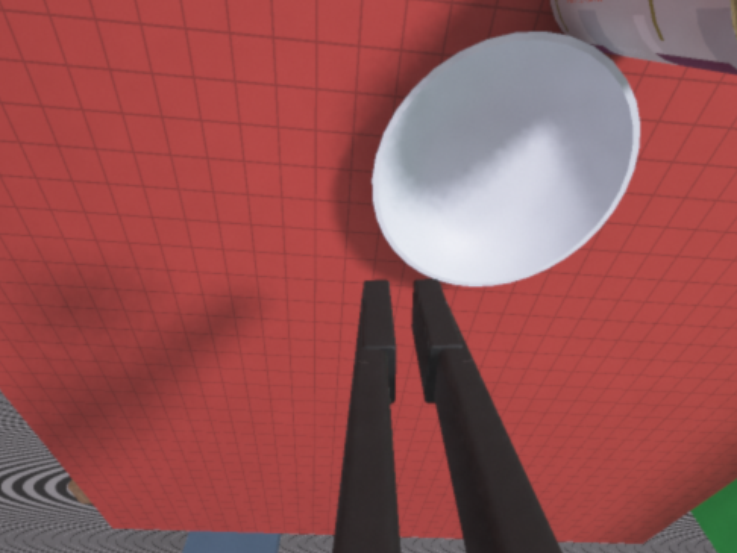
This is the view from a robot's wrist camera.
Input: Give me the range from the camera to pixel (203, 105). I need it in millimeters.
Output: 193mm from the camera.
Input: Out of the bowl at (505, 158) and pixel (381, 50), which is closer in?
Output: Pixel (381, 50), it seems.
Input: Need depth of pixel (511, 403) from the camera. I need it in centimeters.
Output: Depth: 35.5cm.
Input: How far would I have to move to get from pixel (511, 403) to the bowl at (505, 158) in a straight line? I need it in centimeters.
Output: Just about 25.0cm.
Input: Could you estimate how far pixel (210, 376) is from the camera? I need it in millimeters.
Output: Its depth is about 327mm.
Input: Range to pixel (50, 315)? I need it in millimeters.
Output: Pixel (50, 315) sits about 282mm away.
